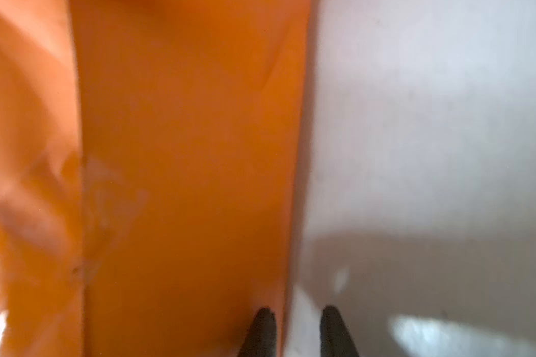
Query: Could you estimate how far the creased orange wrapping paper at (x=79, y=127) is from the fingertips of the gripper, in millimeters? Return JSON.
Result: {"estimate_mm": 73}
